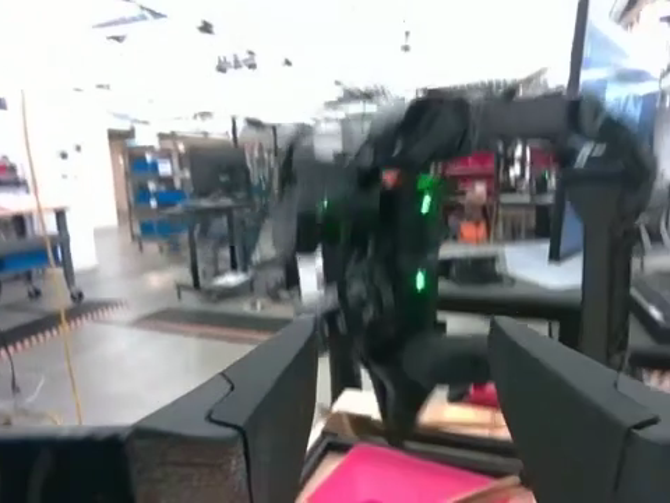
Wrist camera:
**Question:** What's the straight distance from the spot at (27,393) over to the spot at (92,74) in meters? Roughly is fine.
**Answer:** 4.3 meters

